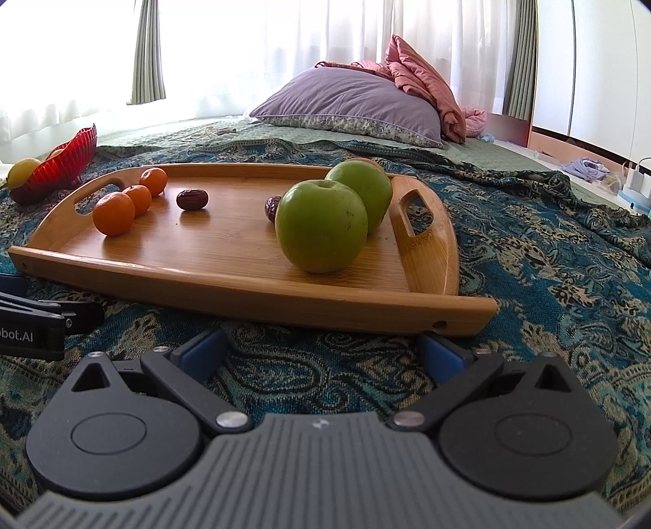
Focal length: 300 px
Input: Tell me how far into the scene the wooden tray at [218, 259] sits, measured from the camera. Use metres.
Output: 0.201
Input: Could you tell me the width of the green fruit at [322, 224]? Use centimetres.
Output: 5.4
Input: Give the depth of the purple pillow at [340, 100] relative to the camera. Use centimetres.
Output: 89.1
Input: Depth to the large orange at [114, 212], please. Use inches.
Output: 8.2
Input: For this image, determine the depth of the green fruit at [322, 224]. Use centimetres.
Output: 16.5
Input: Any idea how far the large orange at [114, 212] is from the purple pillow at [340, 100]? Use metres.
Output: 0.866
